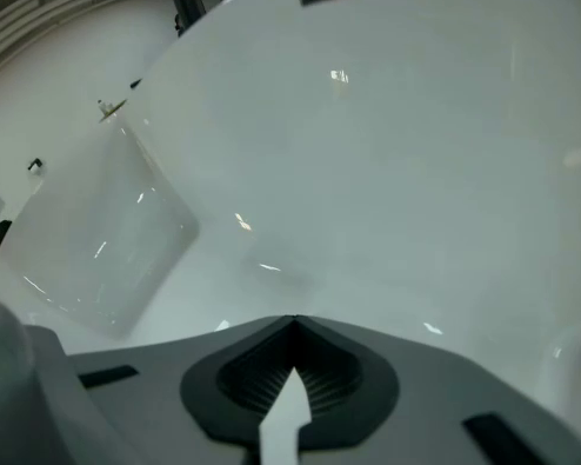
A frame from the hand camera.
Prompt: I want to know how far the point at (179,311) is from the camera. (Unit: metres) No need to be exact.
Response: 0.51 metres

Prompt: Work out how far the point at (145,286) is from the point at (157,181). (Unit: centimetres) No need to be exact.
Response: 36 centimetres

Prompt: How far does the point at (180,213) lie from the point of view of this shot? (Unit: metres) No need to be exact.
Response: 0.55 metres

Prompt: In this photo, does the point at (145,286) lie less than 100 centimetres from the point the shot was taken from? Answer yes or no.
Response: Yes

